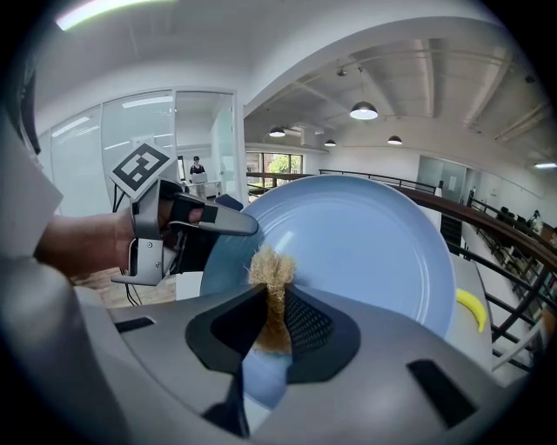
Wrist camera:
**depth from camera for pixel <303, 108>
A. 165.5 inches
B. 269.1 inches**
A. 165.5 inches

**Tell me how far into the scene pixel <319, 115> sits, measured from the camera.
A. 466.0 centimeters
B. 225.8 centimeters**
A. 466.0 centimeters

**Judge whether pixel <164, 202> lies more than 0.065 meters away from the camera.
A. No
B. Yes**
B. Yes

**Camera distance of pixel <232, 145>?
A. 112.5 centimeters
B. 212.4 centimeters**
B. 212.4 centimeters

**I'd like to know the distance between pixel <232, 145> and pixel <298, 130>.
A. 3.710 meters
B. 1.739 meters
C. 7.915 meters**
A. 3.710 meters

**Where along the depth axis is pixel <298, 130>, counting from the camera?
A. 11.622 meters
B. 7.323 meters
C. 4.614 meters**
C. 4.614 meters

